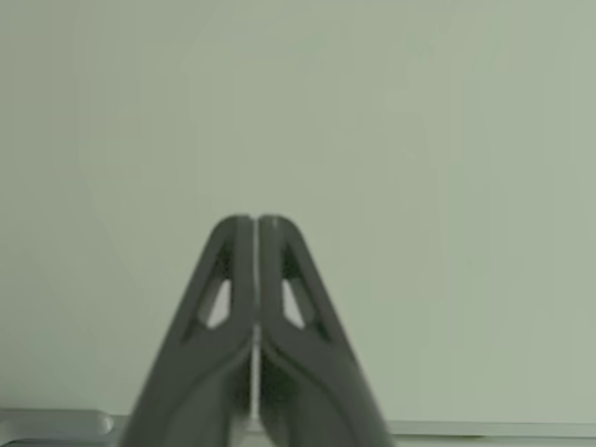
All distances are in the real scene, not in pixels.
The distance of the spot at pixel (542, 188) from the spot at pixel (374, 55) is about 211 mm.
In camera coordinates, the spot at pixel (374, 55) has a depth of 617 mm.
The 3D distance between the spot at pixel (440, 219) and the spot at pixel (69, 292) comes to 415 mm.
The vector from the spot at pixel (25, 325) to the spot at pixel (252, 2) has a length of 475 mm.
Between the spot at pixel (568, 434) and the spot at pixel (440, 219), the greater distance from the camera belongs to the spot at pixel (568, 434).
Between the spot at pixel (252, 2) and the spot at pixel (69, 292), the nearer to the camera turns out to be the spot at pixel (252, 2).
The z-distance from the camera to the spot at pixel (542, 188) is 686 mm.
